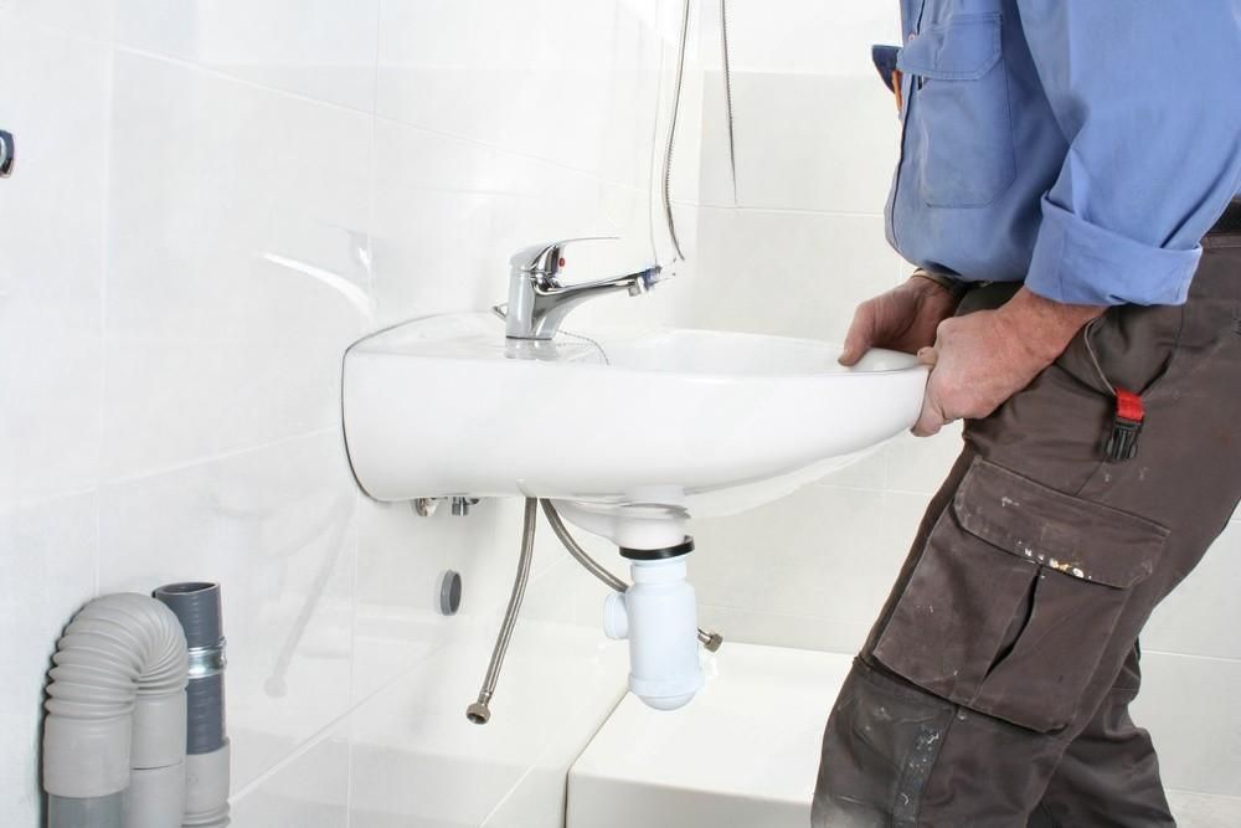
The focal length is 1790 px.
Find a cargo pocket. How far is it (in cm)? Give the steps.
Pixel: (1018, 597)
Edge pixels: (921, 687), (1110, 508)
Apparent span = sqrt((1110 - 921)^2 + (687 - 508)^2) = 260 px
Actual span: about 20.8 cm
Distance from the camera = focal length * actual span / apparent span = 1790 * 20.8 / 260 = 143.2 cm
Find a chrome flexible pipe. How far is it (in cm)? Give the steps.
Pixel: (510, 620)
Edge pixels: (478, 724), (537, 500)
Apparent span = sqrt((537 - 478)^2 + (724 - 500)^2) = 232 px
Actual span: about 19.0 cm
Distance from the camera = focal length * actual span / apparent span = 1790 * 19.0 / 232 = 146.6 cm
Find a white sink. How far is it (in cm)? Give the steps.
Pixel: (612, 414)
Edge pixels: (344, 414), (915, 414)
Apparent span = 915 - 344 = 571 px
Actual span: about 42.0 cm
Distance from the camera = focal length * actual span / apparent span = 1790 * 42.0 / 571 = 131.7 cm
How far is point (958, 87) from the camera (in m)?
1.436
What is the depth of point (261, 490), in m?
1.258
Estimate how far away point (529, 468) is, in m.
1.323
